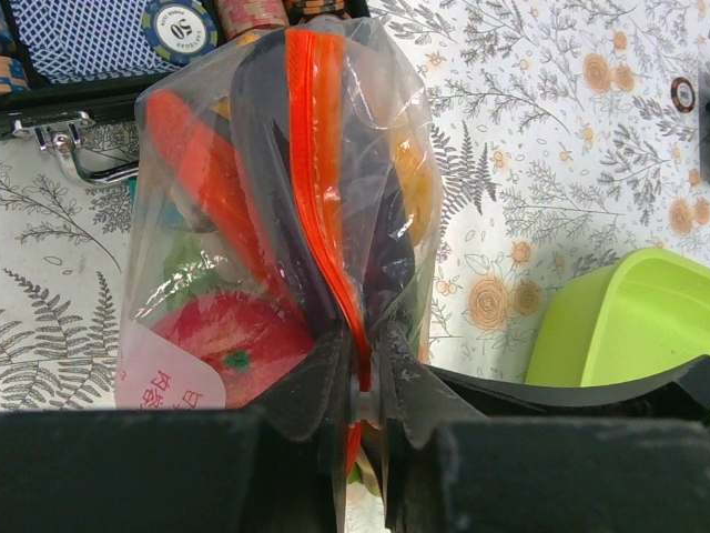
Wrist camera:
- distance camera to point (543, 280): 16.2 in
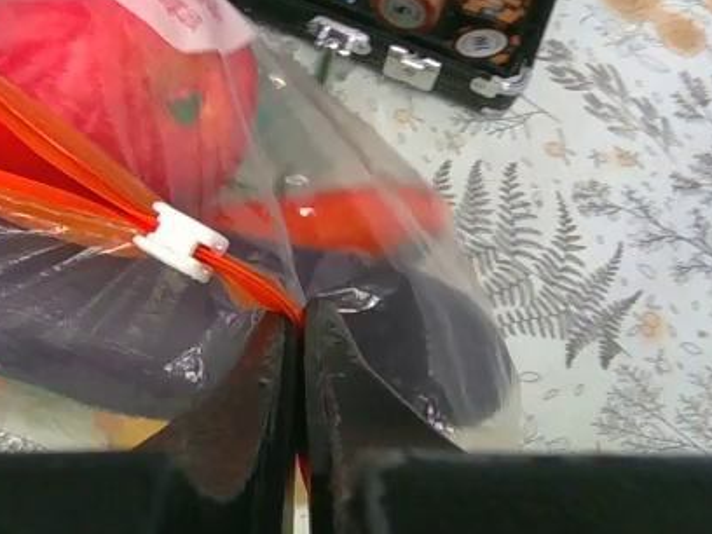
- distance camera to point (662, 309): 16.2 in
